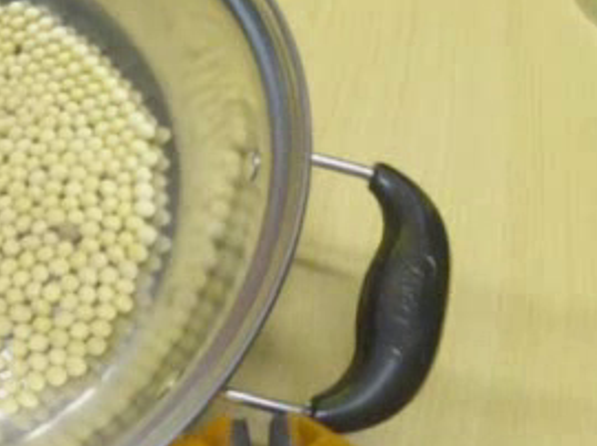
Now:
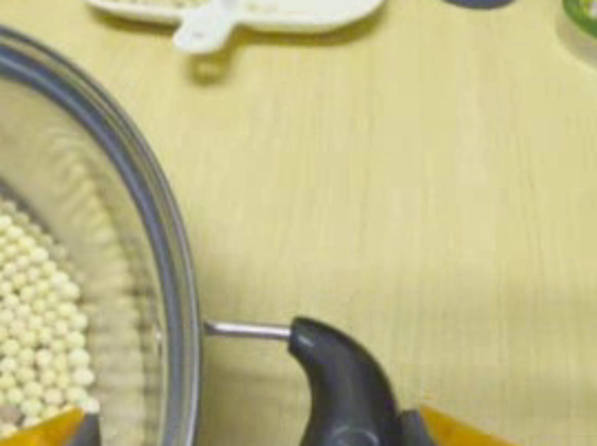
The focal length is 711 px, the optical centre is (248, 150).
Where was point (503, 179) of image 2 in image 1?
[514, 98]
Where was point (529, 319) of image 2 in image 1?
[524, 209]
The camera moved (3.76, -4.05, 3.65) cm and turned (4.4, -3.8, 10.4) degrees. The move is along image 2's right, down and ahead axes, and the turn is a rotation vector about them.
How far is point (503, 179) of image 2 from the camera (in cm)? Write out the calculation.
In image 1: (514, 98)
Lens distortion: too large to triangulate
Estimated depth ≈ 26.7 cm
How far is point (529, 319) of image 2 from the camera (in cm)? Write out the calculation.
In image 1: (524, 209)
Lens distortion: too large to triangulate
Estimated depth ≈ 22.3 cm
